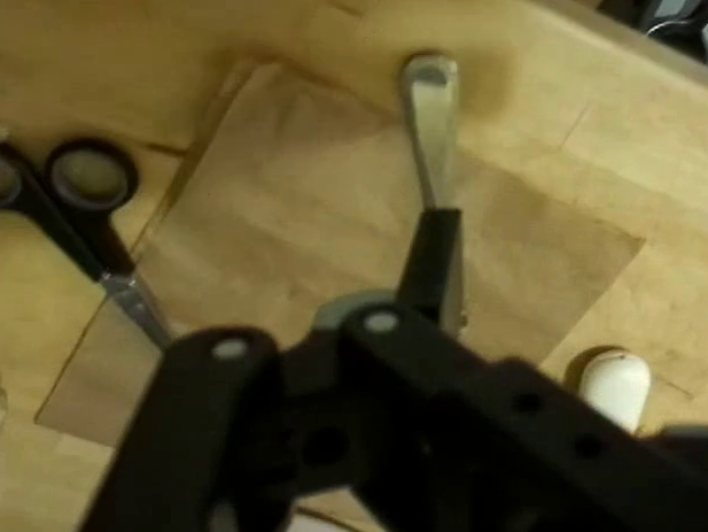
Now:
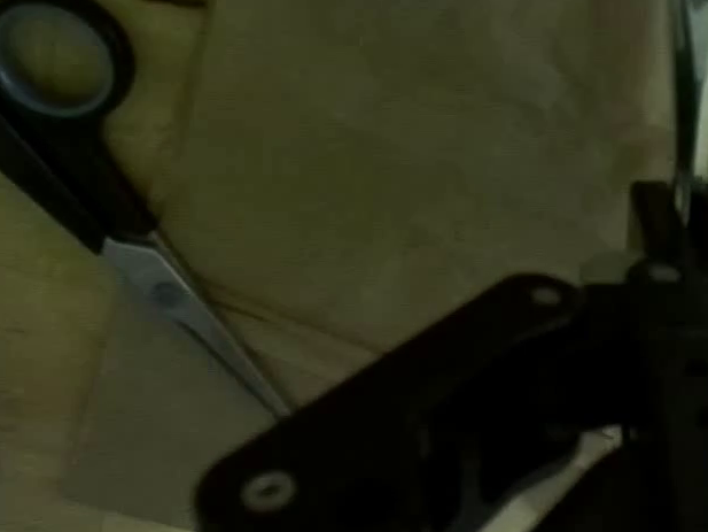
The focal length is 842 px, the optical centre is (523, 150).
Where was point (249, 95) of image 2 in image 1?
[205, 205]
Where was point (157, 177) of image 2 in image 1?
[141, 242]
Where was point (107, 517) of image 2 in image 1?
[68, 438]
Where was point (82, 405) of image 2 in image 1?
[65, 367]
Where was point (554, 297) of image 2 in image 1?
on the gripper
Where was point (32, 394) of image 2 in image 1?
[33, 359]
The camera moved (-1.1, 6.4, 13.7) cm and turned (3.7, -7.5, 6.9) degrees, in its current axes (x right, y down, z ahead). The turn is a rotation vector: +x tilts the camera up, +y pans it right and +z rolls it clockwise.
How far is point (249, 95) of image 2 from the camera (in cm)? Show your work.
Match in image 1: (205, 205)
Lens distortion: small
Without the rotation = (205, 205) rotated by (-3.7, 7.5, -6.9) degrees = (335, 287)
Disparity in y = 287 − 95 = 192 px
Pixels from centre = 287 − 150 = 137 px
Depth = (focal length × move down − pixels from centre × move ahead) / disparity = (842 × 6.4 − 137 × 13.7) / 192 = (5388.8 − 1876.9) / 192 = 3511.9 / 192 = 18.3 cm
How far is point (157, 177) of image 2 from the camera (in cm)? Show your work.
Match in image 1: (141, 242)
Lens distortion: small
Without the rotation = (141, 242) rotated by (-3.7, 7.5, -6.9) degrees = (280, 329)
Disparity in y = 329 − 177 = 152 px
Pixels from centre = 329 − 150 = 179 px
Depth = (focal length × move down − pixels from centre × move ahead) / disparity = (842 × 6.4 − 179 × 13.7) / 152 = (5388.8 − 2452.3) / 152 = 2936.5 / 152 = 19.3 cm
